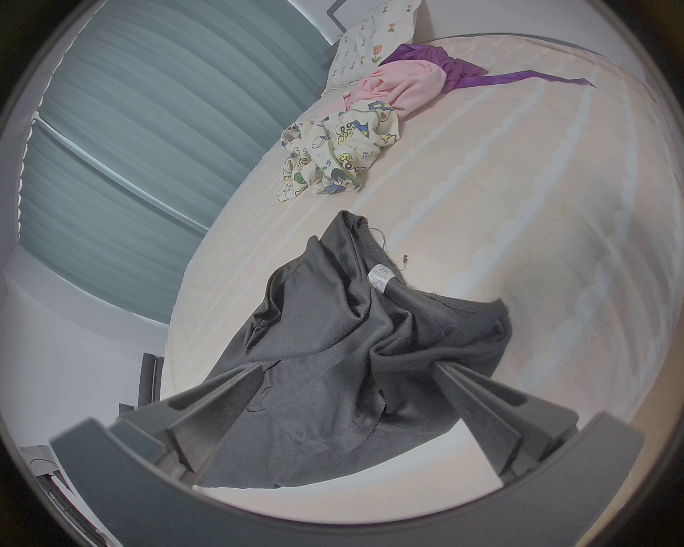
<question>distance from camera to point <309, 261>? (Unit: metres) Number only.</question>
<answer>0.207</answer>
<question>distance from camera to point <198, 315>? (Unit: metres) Number only.</question>
<answer>0.482</answer>
<question>distance from camera to point <257, 223>? (Unit: metres) Number only.</question>
<answer>0.426</answer>
